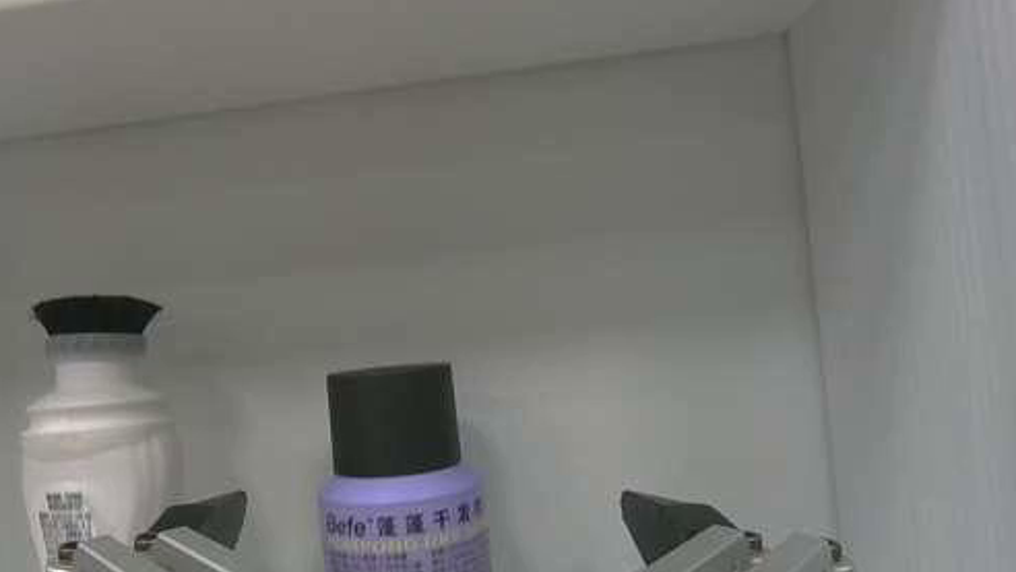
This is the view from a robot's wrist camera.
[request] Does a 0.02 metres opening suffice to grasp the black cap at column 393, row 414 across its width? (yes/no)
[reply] no
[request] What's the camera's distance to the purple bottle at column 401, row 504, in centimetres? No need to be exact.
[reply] 20 centimetres
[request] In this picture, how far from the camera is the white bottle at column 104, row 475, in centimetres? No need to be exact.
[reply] 20 centimetres
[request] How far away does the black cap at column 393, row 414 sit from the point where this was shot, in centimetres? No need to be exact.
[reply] 20 centimetres
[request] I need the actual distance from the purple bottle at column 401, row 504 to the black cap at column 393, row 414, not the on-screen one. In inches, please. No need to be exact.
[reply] 1 inch
